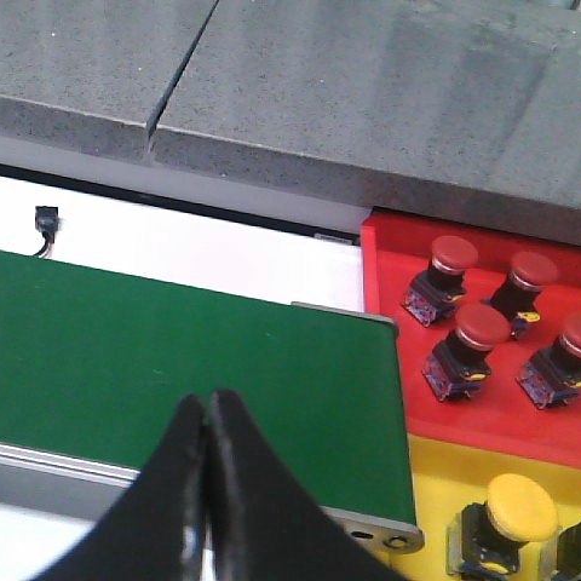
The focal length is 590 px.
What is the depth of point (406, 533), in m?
0.32
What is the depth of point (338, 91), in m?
0.64
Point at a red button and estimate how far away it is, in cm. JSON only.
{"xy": [533, 266], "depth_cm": 48.3}
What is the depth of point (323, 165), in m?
0.54
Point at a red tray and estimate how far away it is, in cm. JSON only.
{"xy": [498, 420], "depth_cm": 46.1}
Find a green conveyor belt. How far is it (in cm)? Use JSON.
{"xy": [30, 351], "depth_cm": 37.7}
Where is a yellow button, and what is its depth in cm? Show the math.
Pixel: (522, 511)
Endpoints: (489, 507), (554, 507)
Size in the image = 554 - 489 = 65 px
Actual size: about 3.7 cm
Distance = focal length * actual size / size in the image = 590 * 3.7 / 65 = 33.6 cm
